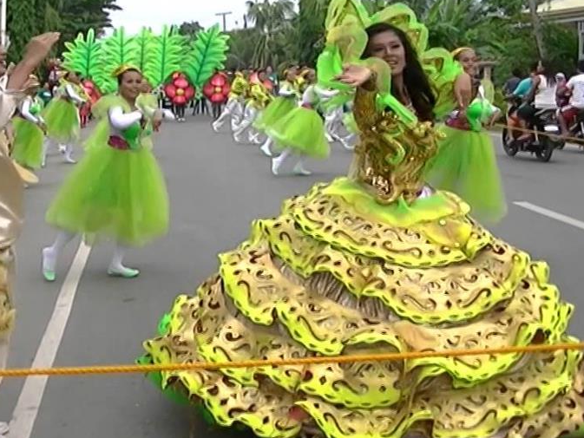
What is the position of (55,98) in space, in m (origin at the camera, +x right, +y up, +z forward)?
(-3.78, 1.93, 16.51)

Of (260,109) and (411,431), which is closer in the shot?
(411,431)

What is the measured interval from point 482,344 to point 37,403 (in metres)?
2.28

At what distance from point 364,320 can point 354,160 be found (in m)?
1.01

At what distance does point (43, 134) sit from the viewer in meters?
15.3

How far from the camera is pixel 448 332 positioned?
13.5 feet

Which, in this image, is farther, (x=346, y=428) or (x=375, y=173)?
(x=375, y=173)

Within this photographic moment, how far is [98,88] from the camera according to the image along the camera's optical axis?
984 cm

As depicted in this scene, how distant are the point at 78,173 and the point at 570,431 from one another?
4.56 m

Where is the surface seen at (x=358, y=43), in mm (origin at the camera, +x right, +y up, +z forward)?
(299, 784, 4677)

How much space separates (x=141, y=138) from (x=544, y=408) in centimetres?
445

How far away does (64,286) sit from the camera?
7877 millimetres

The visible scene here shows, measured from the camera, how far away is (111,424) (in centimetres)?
483

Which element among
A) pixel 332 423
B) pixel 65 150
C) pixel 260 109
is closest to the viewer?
pixel 332 423

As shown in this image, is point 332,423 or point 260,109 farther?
point 260,109

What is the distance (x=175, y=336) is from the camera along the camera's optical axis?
461 centimetres

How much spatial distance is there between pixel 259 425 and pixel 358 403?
39 centimetres

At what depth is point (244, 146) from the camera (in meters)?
21.2

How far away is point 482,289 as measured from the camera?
4.25 metres

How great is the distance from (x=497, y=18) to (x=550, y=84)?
484 inches

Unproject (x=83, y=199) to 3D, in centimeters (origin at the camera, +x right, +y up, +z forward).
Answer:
(-154, 14, 766)

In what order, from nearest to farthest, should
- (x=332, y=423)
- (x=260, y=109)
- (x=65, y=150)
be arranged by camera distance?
(x=332, y=423) → (x=65, y=150) → (x=260, y=109)

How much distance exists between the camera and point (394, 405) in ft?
13.1
